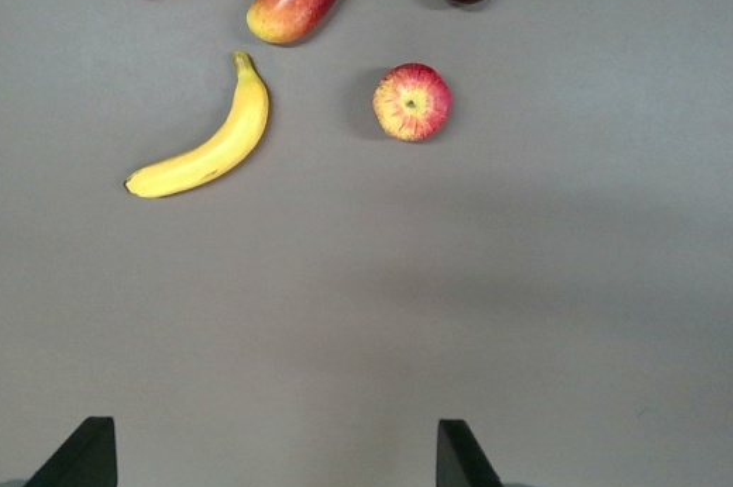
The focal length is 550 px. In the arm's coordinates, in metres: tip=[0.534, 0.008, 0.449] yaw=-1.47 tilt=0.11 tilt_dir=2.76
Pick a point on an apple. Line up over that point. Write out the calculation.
Apple: at (413, 100)
Going straight down, the gripper lands at: (322, 220)
Offset right in the image ≈ 0.090 m
Offset up in the image ≈ 0.124 m
Image right, in the arm's axes = (cos(yaw), sin(yaw)) = (cos(-1.47), sin(-1.47)) = (0.101, -0.995)
Image up, in the arm's axes = (-sin(yaw), cos(yaw)) = (0.995, 0.101)
Move = offset right × image right + offset up × image up = 0.090 × (0.101, -0.995) + 0.124 × (0.995, 0.101) = (0.132, -0.077) m
Target = tip + move = (0.534, 0.008) + (0.132, -0.077) = (0.666, -0.069) m
Distance to move = √(0.132² + (-0.077)²) = 0.153 m
Already lined up (within 0.02 m)? 0.153 ≥ 0.02, so no
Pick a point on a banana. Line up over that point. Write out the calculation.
Banana: at (200, 165)
Going straight down, the gripper lands at: (322, 220)
Offset right in the image ≈ -0.124 m
Offset up in the image ≈ 0.065 m
Image right, in the arm's axes = (cos(yaw), sin(yaw)) = (cos(-1.47), sin(-1.47)) = (0.101, -0.995)
Image up, in the arm's axes = (-sin(yaw), cos(yaw)) = (0.995, 0.101)
Move = offset right × image right + offset up × image up = -0.124 × (0.101, -0.995) + 0.065 × (0.995, 0.101) = (0.052, 0.130) m
Target = tip + move = (0.534, 0.008) + (0.052, 0.130) = (0.586, 0.138) m
Distance to move = √(0.052² + 0.130²) = 0.140 m
Already lined up (within 0.02 m)? 0.140 ≥ 0.02, so no
